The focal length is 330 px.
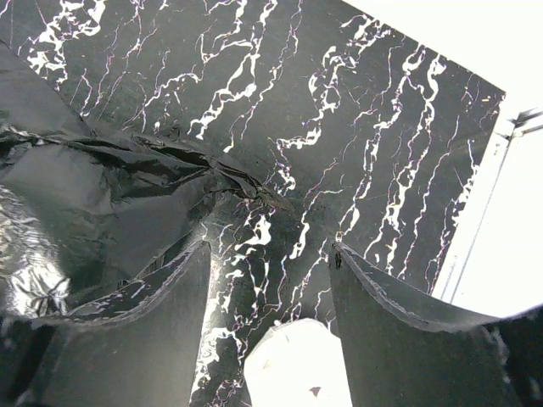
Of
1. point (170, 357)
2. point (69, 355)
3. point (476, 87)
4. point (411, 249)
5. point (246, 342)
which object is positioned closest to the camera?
point (69, 355)

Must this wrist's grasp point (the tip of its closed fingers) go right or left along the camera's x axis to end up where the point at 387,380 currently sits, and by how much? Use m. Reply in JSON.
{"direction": "right", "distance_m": 0.028}

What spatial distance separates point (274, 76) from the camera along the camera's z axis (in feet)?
1.500

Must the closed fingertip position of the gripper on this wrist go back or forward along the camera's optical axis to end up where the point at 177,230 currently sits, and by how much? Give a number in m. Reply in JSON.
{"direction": "forward", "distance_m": 0.263}

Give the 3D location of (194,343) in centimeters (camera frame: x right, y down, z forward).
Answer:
(-2.8, 4.8, 11.7)

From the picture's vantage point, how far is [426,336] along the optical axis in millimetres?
56

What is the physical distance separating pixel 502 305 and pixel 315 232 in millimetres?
273

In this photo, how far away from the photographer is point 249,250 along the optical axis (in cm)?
43.9

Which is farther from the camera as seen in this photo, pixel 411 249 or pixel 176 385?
pixel 411 249

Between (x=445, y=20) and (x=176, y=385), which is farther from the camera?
(x=445, y=20)

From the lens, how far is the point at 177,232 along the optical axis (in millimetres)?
413

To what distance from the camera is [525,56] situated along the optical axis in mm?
442

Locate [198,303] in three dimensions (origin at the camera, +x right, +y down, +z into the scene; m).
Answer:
(-0.028, 0.036, 0.124)

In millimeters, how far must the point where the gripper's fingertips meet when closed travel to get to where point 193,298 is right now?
45

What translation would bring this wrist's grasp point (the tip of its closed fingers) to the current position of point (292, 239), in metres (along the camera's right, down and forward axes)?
(0.025, 0.024, 0.298)

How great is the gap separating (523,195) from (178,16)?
0.557m

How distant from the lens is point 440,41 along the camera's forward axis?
478mm

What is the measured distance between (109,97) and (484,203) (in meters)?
0.549

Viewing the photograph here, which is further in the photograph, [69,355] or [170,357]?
[170,357]

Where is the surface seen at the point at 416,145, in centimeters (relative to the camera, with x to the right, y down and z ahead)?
(20.6, -9.0, 48.2)

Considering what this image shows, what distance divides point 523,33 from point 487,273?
32.4 centimetres

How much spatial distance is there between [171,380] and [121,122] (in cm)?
40.6

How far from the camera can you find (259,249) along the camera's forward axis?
441 mm

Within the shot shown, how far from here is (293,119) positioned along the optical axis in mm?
457

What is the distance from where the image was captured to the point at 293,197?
45.1cm

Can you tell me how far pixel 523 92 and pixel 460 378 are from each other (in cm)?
60.4

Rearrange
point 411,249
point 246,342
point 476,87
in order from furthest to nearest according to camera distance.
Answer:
point 476,87 > point 411,249 > point 246,342
